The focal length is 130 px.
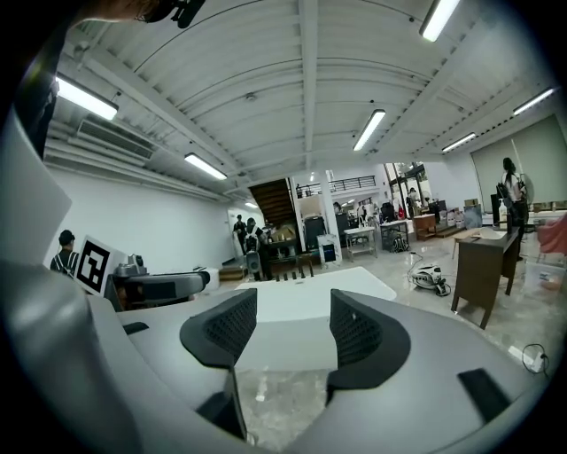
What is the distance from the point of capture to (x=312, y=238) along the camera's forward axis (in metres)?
3.96

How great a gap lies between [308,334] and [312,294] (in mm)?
371

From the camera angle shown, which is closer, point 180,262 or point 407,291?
point 407,291

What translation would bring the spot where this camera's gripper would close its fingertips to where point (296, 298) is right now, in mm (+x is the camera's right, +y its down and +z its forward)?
(57, 537, 969)

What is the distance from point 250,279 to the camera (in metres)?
3.28

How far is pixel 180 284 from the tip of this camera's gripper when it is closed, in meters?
0.12

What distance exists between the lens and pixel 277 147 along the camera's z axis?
2.68 metres

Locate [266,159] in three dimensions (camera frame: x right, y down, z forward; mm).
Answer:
(-603, -1757, 3080)

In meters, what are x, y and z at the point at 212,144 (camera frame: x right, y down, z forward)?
(-1.369, -1.498, 1.913)

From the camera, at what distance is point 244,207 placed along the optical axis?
5.83m

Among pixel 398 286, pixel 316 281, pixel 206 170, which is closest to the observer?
pixel 316 281

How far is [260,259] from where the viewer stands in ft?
10.15

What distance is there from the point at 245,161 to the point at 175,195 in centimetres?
204.6

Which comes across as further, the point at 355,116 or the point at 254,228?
the point at 254,228

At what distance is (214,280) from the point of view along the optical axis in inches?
116.47

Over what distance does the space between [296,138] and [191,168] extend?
98.69 inches

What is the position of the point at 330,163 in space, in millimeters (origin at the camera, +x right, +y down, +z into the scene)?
(1191, -1947, 3621)

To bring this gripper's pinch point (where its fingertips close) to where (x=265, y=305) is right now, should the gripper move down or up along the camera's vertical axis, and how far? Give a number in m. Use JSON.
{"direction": "down", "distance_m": 0.578}

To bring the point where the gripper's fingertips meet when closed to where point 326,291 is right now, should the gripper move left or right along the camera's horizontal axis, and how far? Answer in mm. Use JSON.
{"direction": "right", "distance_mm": 325}

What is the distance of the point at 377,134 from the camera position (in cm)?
238.2

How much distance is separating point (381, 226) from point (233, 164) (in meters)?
4.22

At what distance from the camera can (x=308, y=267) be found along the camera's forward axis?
3.64 m

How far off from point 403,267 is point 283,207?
14.390 ft

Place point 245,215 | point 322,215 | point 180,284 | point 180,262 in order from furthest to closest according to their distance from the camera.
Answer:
point 245,215, point 322,215, point 180,262, point 180,284

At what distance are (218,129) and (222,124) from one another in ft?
0.48

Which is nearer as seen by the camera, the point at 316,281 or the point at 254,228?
the point at 316,281

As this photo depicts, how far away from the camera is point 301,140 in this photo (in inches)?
99.87
